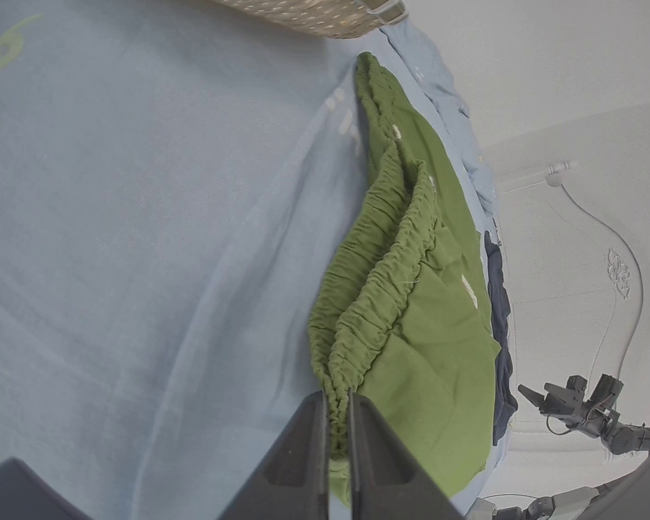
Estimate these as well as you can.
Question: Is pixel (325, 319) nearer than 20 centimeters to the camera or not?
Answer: yes

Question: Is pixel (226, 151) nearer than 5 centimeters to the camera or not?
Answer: no

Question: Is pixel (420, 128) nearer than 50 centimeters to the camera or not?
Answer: yes

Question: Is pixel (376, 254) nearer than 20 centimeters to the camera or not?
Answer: yes

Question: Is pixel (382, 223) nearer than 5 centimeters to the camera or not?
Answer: no

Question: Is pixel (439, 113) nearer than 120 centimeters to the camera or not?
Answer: yes

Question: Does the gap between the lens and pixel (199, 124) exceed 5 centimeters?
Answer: yes

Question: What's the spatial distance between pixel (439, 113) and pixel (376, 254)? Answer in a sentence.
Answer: That's roughly 65.1 centimeters.

